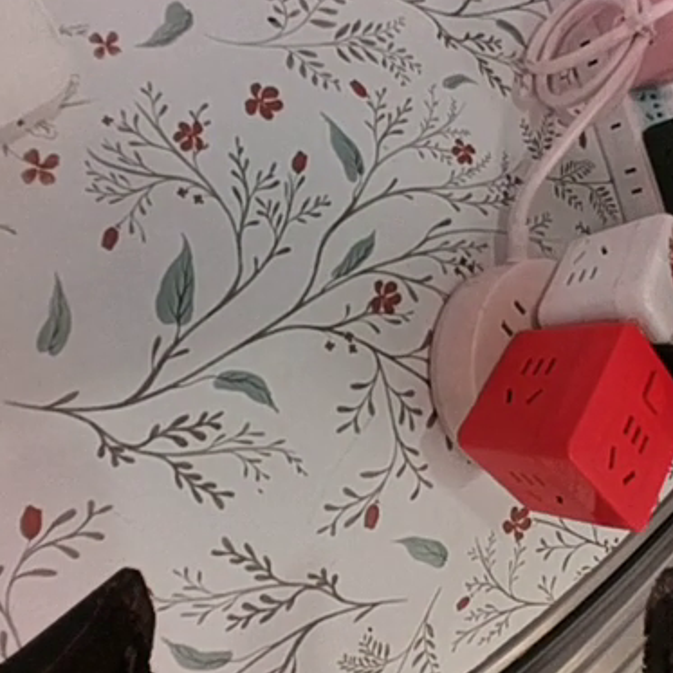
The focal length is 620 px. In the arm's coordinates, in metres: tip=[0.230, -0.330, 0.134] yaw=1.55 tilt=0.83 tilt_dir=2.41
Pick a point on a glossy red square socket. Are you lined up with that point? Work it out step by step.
Glossy red square socket: pixel (578, 417)
Going straight down, the gripper lands at: (178, 494)
Gap right in the image ≈ 0.107 m
Gap up in the image ≈ 0.028 m
Image right, in the arm's axes = (cos(yaw), sin(yaw)) = (cos(1.55), sin(1.55)) = (0.021, 1.000)
Image up, in the arm's axes = (-sin(yaw), cos(yaw)) = (-1.000, 0.021)
Move = gap right · image right + gap up · image up = 0.107 · (0.021, 1.000) + 0.028 · (-1.000, 0.021) = (-0.026, 0.108) m
New position = tip + move = (0.230, -0.330) + (-0.026, 0.108) = (0.204, -0.222) m
Distance to move = √((-0.026)² + 0.108²) = 0.111 m
Lined up (within 0.02 m)? 0.111 ≥ 0.02, so no
